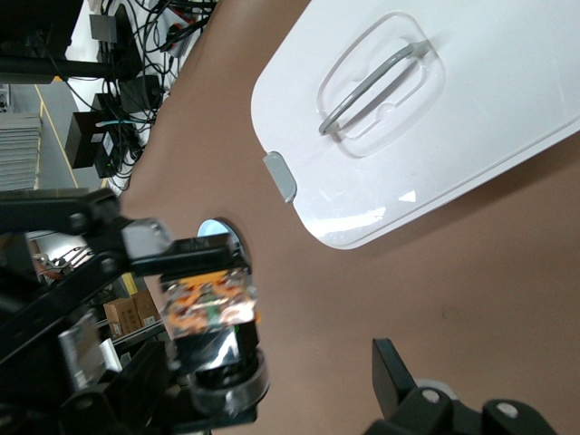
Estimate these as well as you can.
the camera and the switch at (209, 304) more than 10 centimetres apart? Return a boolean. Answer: true
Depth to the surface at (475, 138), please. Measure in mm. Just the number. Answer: 274
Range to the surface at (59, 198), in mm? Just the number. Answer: 195
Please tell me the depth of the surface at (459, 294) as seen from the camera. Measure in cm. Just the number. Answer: 46.5
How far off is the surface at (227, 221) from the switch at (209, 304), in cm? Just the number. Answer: 61.0
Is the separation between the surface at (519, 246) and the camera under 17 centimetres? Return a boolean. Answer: false
